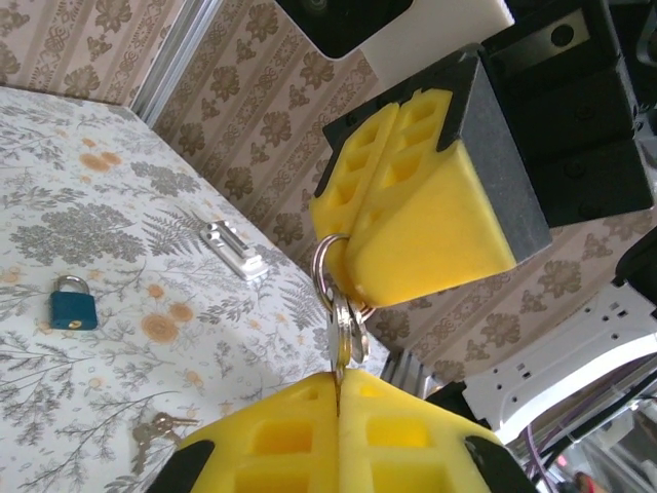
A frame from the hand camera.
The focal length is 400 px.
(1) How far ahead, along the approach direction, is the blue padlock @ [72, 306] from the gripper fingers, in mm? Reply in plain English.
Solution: The blue padlock @ [72, 306] lies ahead of the gripper tips, along the gripper axis, by 237 mm.
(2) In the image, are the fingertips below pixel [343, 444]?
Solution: No.
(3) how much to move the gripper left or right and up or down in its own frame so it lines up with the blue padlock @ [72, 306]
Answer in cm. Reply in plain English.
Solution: Aligning the claw with the blue padlock @ [72, 306] in the gripper's frame takes 24.4 cm to the left and 13.8 cm down.
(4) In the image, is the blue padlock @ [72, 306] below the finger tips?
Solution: No.
